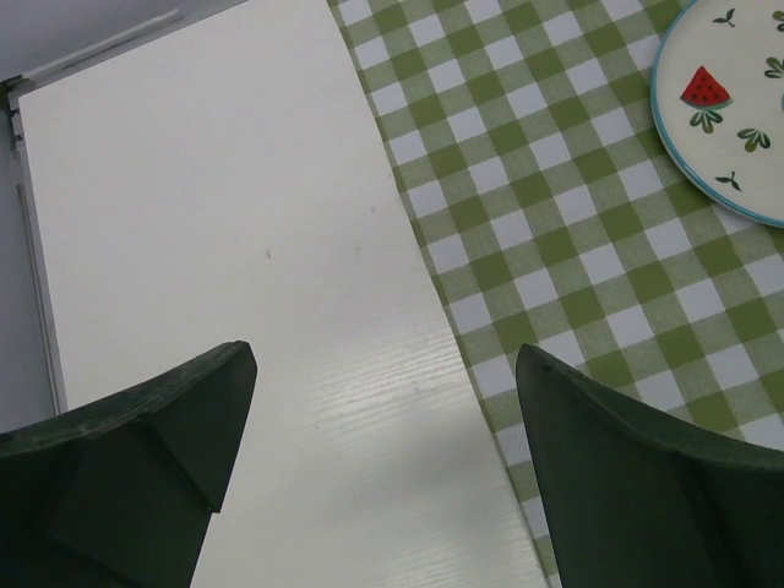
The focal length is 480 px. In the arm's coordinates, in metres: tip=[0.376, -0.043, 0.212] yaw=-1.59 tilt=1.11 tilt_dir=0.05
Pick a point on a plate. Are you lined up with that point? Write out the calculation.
Plate: pixel (717, 86)
Going straight down, the gripper lands at: (435, 381)
Error right in the image ≈ 0.210 m
Error up in the image ≈ 0.212 m
Image right, in the arm's axes = (cos(yaw), sin(yaw)) = (cos(-1.59), sin(-1.59)) = (-0.019, -1.000)
Image up, in the arm's axes = (-sin(yaw), cos(yaw)) = (1.000, -0.019)
Move = error right · image right + error up · image up = 0.210 · (-0.019, -1.000) + 0.212 · (1.000, -0.019) = (0.208, -0.214) m
Target = tip + move = (0.376, -0.043) + (0.208, -0.214) = (0.584, -0.257) m
Length of the move = √(0.208² + (-0.214)²) = 0.298 m
Lined up (within 0.02 m)? 0.298 ≥ 0.02, so no
